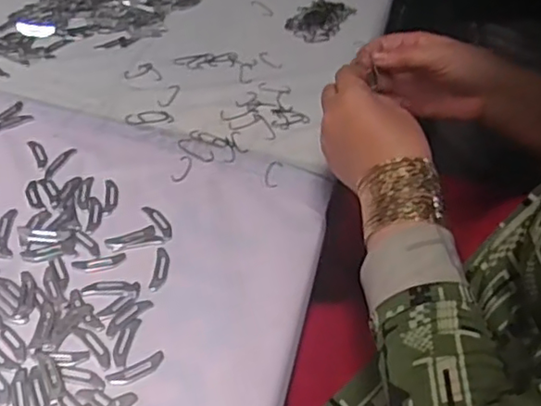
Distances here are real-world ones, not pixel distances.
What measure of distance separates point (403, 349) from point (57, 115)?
436mm

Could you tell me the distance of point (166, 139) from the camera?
2.080 ft

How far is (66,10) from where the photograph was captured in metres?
0.783

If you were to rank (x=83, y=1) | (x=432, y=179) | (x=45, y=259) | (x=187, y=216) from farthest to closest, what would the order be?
(x=83, y=1)
(x=187, y=216)
(x=45, y=259)
(x=432, y=179)

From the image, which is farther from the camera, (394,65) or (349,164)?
(394,65)

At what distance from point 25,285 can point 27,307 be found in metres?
0.021

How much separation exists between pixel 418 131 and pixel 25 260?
0.330 meters

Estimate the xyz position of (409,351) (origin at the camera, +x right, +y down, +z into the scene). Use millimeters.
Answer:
(82, 88, 377)

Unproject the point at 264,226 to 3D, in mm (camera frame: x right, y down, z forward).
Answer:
(-5, 21, 561)

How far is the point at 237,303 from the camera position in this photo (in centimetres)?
50.2

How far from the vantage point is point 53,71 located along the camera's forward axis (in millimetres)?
697

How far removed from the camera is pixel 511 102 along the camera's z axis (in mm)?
566

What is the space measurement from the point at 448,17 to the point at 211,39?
0.972ft

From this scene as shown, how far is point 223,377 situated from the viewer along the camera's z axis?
1.505 ft

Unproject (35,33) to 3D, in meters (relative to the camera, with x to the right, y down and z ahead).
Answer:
(-0.283, -0.204, 0.748)

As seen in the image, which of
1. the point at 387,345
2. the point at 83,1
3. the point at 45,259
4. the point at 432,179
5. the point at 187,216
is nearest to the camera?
the point at 387,345

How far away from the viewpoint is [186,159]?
61.5cm

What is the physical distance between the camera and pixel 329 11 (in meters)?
0.835

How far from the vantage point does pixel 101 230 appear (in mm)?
543

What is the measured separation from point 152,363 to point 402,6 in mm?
624

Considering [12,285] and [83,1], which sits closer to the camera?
[12,285]

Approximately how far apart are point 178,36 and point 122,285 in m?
0.380

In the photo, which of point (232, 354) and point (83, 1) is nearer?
point (232, 354)
